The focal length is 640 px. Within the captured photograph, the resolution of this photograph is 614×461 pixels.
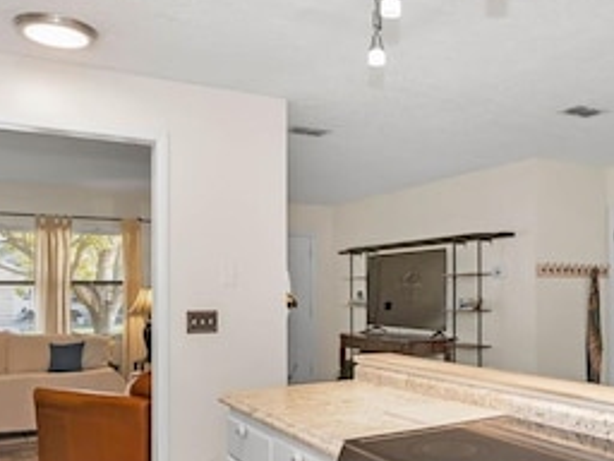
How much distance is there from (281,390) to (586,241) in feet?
12.6

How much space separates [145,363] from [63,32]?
430 centimetres

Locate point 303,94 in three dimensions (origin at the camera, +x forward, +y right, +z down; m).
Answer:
(3.71, 0.01, -0.72)

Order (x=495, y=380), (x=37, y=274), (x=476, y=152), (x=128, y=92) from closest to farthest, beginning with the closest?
1. (x=495, y=380)
2. (x=128, y=92)
3. (x=476, y=152)
4. (x=37, y=274)

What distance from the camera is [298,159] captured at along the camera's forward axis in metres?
5.48

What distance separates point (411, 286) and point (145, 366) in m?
2.81

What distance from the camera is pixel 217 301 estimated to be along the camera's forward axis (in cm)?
348

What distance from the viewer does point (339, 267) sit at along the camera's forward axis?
796 centimetres

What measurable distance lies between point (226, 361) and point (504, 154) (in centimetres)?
286

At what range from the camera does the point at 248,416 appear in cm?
209

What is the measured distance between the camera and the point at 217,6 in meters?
2.63

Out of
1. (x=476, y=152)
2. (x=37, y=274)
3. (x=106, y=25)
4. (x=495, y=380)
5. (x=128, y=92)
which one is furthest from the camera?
(x=37, y=274)

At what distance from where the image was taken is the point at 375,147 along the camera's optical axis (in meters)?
4.98

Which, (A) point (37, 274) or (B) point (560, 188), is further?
(A) point (37, 274)

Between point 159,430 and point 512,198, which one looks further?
point 512,198

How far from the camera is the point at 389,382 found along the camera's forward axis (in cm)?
248

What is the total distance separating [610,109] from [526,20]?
4.92 ft

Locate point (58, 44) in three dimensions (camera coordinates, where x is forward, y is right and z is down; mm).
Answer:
(2983, -1016, -752)

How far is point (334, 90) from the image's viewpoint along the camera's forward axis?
3.63 meters

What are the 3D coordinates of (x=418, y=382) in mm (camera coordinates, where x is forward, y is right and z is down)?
(2298, 427, 577)

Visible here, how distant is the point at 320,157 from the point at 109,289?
3334mm

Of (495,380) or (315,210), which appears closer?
(495,380)

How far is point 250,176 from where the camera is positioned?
363 centimetres
